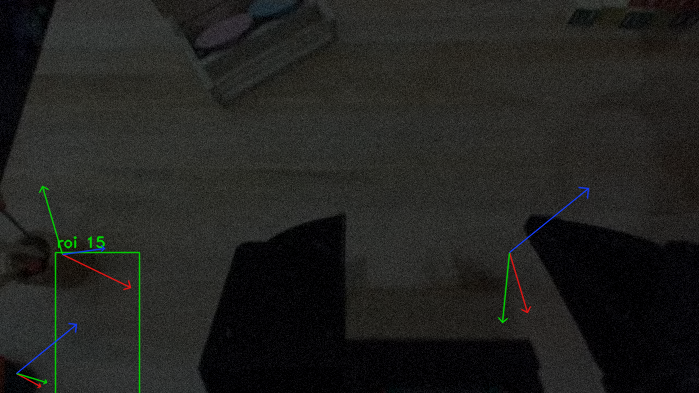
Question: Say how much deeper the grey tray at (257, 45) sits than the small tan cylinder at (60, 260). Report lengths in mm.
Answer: The grey tray at (257, 45) is farther from the camera than the small tan cylinder at (60, 260) by 80mm.

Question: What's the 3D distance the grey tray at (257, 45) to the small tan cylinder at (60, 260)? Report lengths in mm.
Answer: Straight-line distance, the grey tray at (257, 45) to the small tan cylinder at (60, 260): 344mm.

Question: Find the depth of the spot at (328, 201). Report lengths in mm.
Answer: The depth of the spot at (328, 201) is 478mm.

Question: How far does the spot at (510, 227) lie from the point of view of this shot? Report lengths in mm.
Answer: The distance between the lens and the spot at (510, 227) is 447mm.

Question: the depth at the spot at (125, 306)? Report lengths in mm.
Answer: The estimated depth of the spot at (125, 306) from the camera is 462mm.

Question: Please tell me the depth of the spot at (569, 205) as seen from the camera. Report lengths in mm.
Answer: From the lens, the spot at (569, 205) is about 449mm away.

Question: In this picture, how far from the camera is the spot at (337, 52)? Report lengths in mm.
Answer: The distance between the lens and the spot at (337, 52) is 545mm.

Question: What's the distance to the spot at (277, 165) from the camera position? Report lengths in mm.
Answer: Looking through the camera, the spot at (277, 165) is about 499mm away.

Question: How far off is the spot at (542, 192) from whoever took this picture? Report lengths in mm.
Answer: The distance between the lens and the spot at (542, 192) is 456mm.

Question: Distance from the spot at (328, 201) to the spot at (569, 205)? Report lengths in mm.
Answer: Measured point to point, the spot at (569, 205) and the spot at (328, 201) are 275mm apart.

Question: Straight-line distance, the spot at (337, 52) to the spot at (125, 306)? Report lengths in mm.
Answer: The 3D distance between the spot at (337, 52) and the spot at (125, 306) comes to 417mm.

